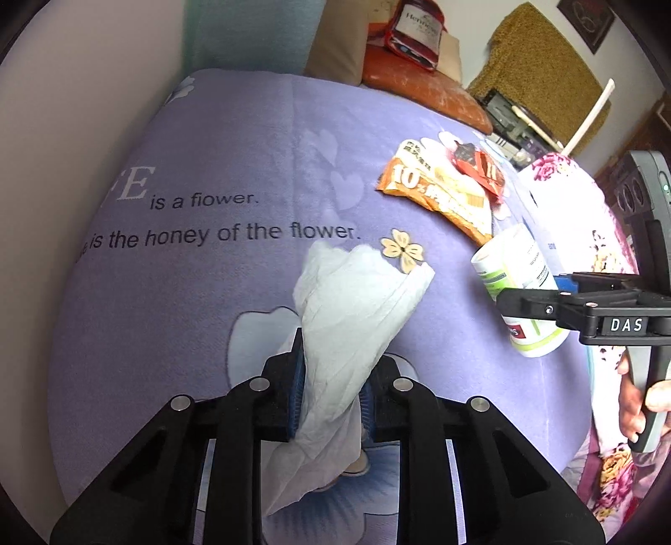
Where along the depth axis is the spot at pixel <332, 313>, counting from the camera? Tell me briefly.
About 10.3 cm from the camera.

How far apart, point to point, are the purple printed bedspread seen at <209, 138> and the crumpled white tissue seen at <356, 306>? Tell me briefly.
Somewhere around 21.1 cm.

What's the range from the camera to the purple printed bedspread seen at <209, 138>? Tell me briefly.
Somewhere near 20.1 cm.

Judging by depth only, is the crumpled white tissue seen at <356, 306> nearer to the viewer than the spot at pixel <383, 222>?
Yep

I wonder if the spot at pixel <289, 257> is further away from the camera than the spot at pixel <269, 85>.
Nope

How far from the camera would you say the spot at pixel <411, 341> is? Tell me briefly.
Depth: 16.7 cm.

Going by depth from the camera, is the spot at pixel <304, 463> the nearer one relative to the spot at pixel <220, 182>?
Yep

